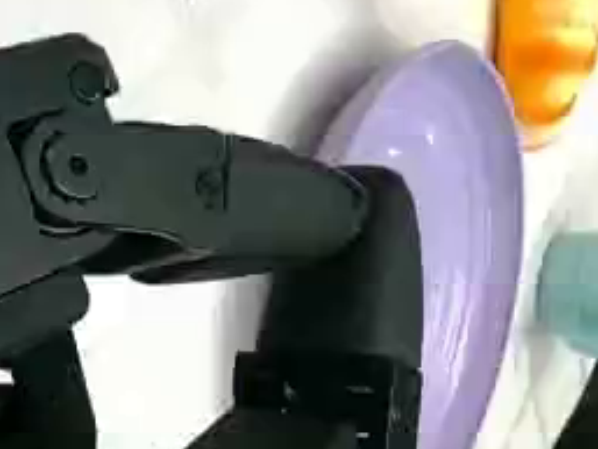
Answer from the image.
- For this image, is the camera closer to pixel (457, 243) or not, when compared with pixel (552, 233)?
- yep
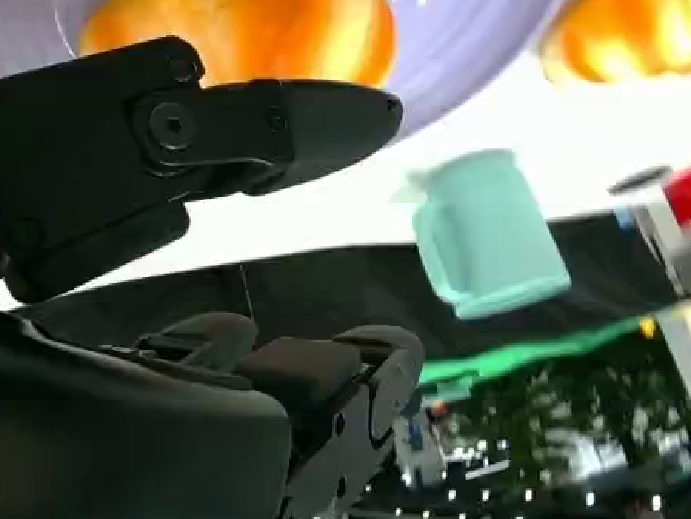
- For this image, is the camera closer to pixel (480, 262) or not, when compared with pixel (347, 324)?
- yep
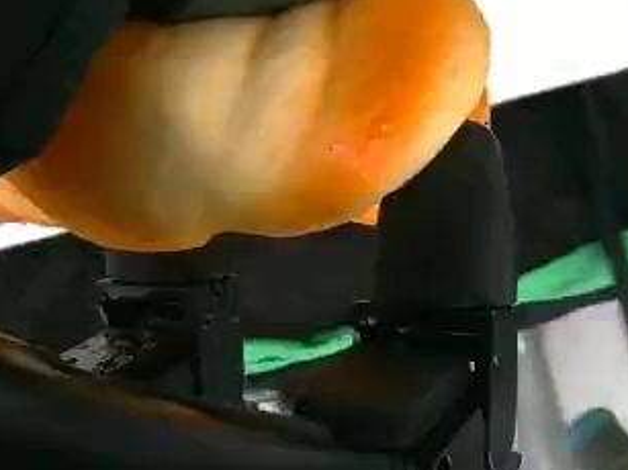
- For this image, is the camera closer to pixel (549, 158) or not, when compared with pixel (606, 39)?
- nope
